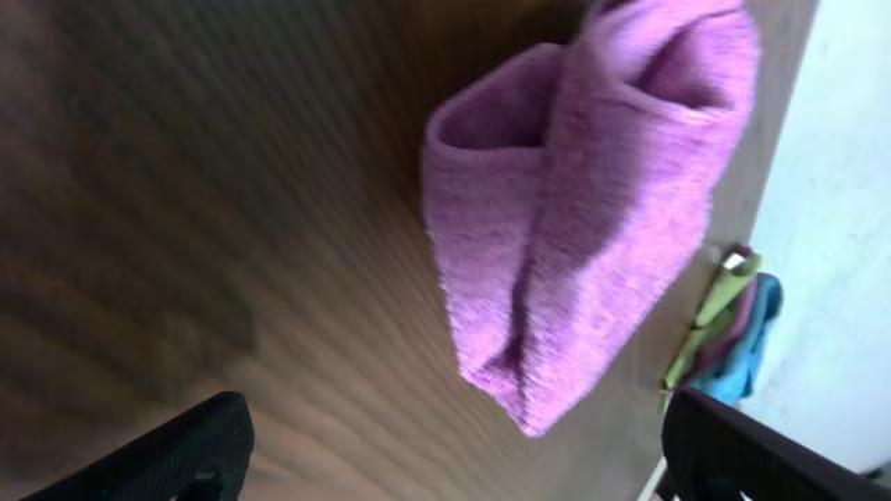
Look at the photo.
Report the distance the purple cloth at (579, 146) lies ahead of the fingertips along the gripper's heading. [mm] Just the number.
36
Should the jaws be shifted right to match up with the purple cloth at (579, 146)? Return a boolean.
True
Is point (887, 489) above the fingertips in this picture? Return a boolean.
False
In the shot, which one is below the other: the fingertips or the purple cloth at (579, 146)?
The fingertips
